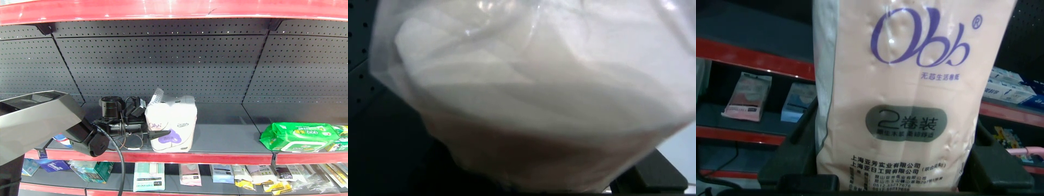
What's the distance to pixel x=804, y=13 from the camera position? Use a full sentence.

The estimated depth of pixel x=804, y=13 from the camera is 18.4 inches.

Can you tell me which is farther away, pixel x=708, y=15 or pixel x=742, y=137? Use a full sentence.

Measured from the camera, the farther of pixel x=708, y=15 and pixel x=742, y=137 is pixel x=742, y=137.

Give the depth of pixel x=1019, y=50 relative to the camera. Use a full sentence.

The camera sees pixel x=1019, y=50 at a depth of 29.1 inches.

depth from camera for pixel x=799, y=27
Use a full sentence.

In camera coordinates, pixel x=799, y=27 has a depth of 17.4 inches.

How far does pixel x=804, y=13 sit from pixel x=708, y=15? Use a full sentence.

The segment joining pixel x=708, y=15 and pixel x=804, y=13 has a length of 7.8 inches.

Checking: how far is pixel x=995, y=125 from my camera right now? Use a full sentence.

The scene depth at pixel x=995, y=125 is 41.2 inches.

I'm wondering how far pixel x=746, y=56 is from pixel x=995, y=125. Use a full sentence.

Pixel x=995, y=125 and pixel x=746, y=56 are 48.8 inches apart.

